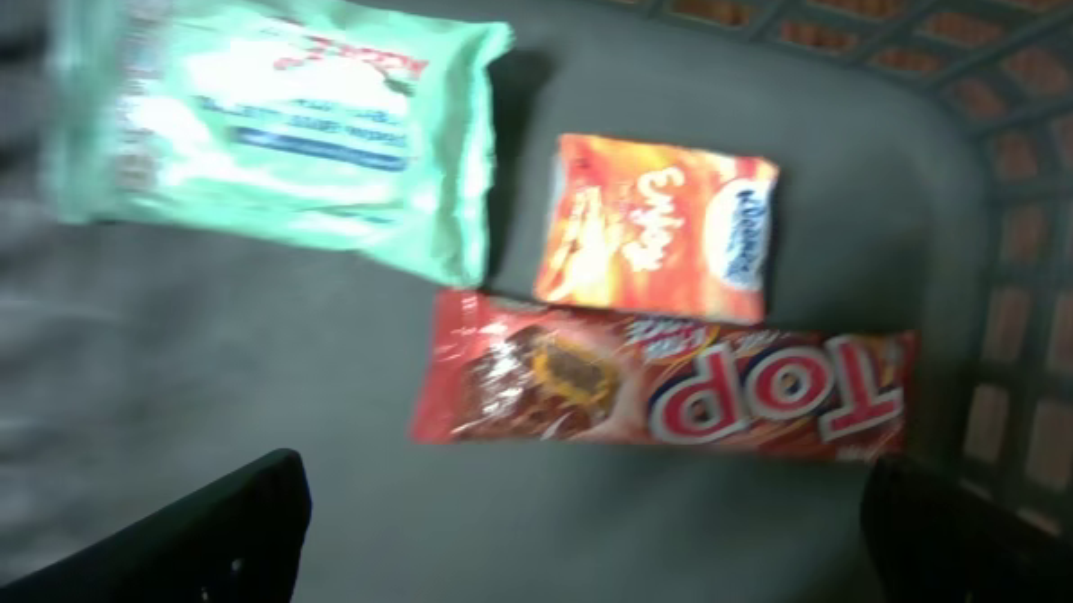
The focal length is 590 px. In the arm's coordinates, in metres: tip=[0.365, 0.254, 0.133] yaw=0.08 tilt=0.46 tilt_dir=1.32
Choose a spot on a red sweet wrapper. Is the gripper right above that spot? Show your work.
Red sweet wrapper: pixel (546, 371)
Where the gripper would land: (530, 376)
Gap right in the picture ≈ 0.005 m
Gap up in the picture ≈ 0.002 m
Picture right, in the arm's axes = (cos(yaw), sin(yaw)) = (cos(0.08), sin(0.08)) = (0.997, 0.080)
Picture up, in the arm's axes = (-sin(yaw), cos(yaw)) = (-0.080, 0.997)
Move = gap right * picture right + gap up * picture up = 0.005 * (0.997, 0.080) + 0.002 * (-0.080, 0.997) = (0.005, 0.002) m
Target = tip + move = (0.365, 0.254) + (0.005, 0.002) = (0.370, 0.256) m
Length of the move = sqrt(0.005^2 + 0.002^2) = 0.005 m
Lined up (within 0.02 m)? 0.005 < 0.02, so yes
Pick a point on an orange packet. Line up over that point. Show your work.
Orange packet: pixel (661, 216)
Where the gripper would land: (530, 376)
Gap right in the picture ≈ 0.039 m
Gap up in the picture ≈ 0.052 m
Picture right, in the arm's axes = (cos(yaw), sin(yaw)) = (cos(0.08), sin(0.08)) = (0.997, 0.080)
Picture up, in the arm's axes = (-sin(yaw), cos(yaw)) = (-0.080, 0.997)
Move = gap right * picture right + gap up * picture up = 0.039 * (0.997, 0.080) + 0.052 * (-0.080, 0.997) = (0.035, 0.055) m
Target = tip + move = (0.365, 0.254) + (0.035, 0.055) = (0.400, 0.309) m
Length of the move = sqrt(0.035^2 + 0.055^2) = 0.065 m
Already lined up (within 0.02 m)? 0.065 >= 0.02, so no
